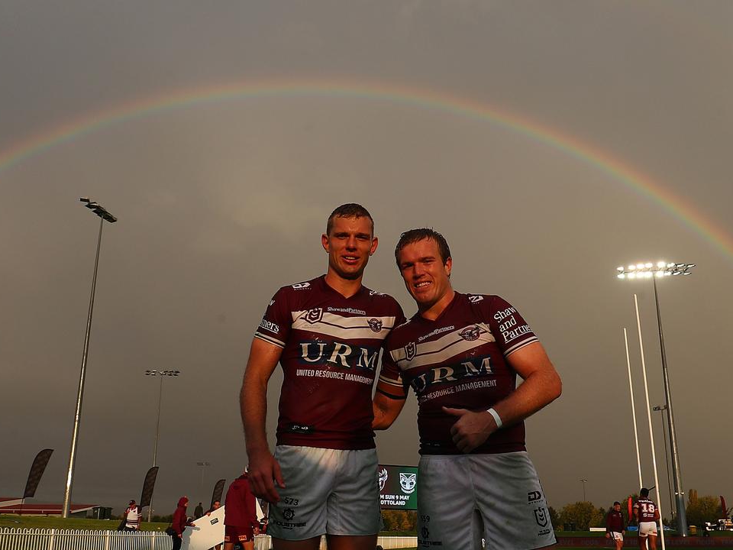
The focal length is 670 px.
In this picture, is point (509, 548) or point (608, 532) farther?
point (608, 532)

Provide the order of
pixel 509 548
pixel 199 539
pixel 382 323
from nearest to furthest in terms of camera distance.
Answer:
1. pixel 509 548
2. pixel 382 323
3. pixel 199 539

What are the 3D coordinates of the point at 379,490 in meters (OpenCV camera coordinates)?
(0.08, 1.37, 4.25)

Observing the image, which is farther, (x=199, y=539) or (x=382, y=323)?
(x=199, y=539)

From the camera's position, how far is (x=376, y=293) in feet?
14.6

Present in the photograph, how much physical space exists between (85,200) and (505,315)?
38625 millimetres

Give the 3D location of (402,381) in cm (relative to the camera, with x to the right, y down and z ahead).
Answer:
(24, 70, 437)

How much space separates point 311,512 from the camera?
3.81m

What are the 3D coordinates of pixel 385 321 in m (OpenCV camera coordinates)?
(0.13, 0.30, 4.31)

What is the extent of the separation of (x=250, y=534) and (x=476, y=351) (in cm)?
1060

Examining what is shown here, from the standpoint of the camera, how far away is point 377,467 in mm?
4067

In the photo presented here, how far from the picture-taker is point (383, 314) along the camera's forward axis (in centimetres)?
434

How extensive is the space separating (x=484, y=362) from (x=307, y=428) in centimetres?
110

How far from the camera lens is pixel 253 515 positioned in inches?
524

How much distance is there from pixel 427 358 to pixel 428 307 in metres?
0.34

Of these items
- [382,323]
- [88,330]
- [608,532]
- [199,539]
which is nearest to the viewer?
[382,323]

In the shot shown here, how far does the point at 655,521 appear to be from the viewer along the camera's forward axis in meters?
21.7

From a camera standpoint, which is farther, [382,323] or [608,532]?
[608,532]

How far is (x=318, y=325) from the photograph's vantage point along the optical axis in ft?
13.6

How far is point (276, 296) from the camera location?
4.31m

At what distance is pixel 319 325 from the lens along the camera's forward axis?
414cm

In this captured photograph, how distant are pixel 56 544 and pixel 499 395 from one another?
2190 cm

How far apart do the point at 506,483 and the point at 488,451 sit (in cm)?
19
